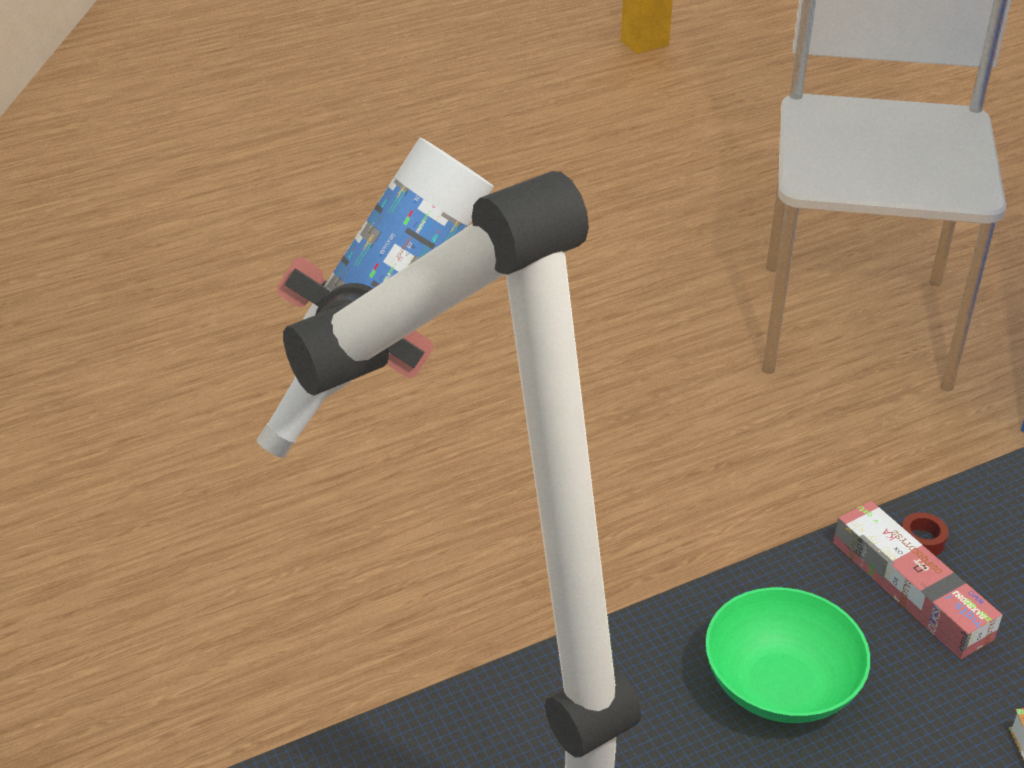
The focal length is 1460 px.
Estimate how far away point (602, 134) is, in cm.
393.9
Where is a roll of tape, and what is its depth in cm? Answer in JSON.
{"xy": [928, 526], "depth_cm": 156.8}
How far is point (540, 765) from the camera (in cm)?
134.8
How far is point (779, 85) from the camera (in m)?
4.140
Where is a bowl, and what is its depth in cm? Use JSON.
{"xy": [787, 654], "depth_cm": 144.1}
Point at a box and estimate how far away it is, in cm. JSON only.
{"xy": [917, 579], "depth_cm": 146.8}
